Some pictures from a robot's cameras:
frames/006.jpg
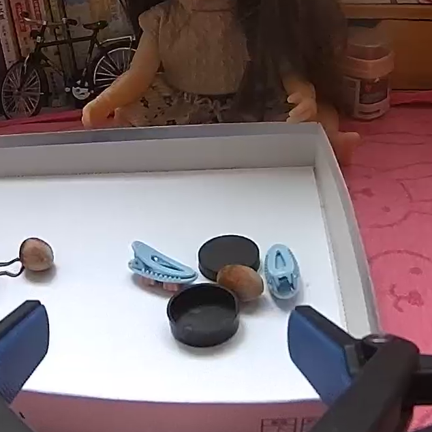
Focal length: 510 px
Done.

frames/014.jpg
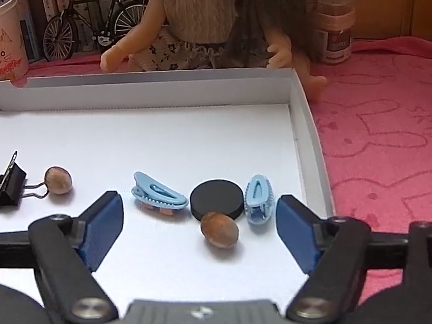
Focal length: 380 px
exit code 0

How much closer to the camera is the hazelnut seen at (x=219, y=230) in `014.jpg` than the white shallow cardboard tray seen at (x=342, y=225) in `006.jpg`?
0.061 meters
